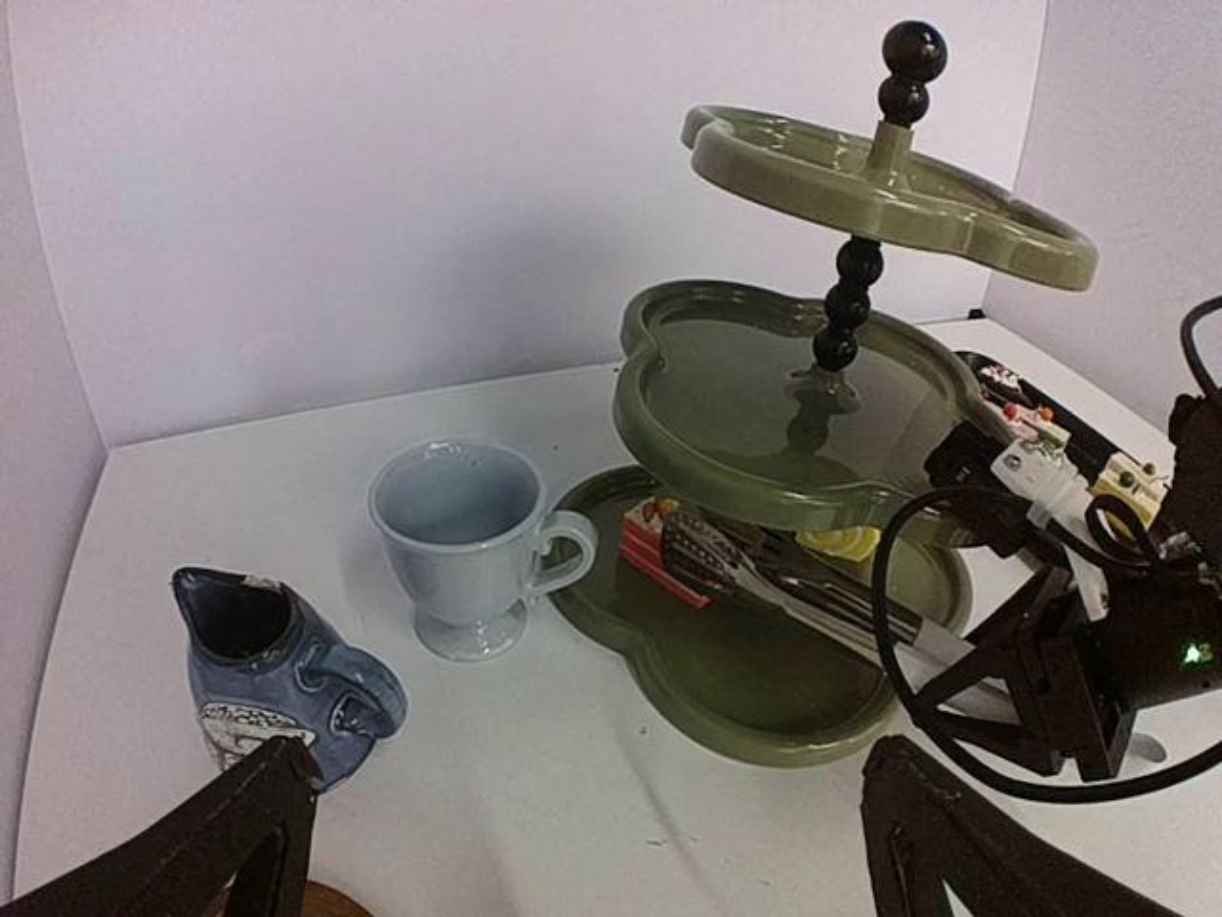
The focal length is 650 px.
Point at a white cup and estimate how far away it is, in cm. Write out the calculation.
Position in the image: (455, 505)
Opposite edges: (388, 463), (529, 605)
Apparent span = √((529 − 388)² + (605 − 463)²) = 200 px
Real span ≈ 10.4 cm
Depth = focal length × real span ÷ apparent span = 650 × 10.4 ÷ 200 = 33.8 cm
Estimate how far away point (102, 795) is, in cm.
23.4
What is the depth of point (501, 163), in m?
0.501
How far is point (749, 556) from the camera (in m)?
0.327
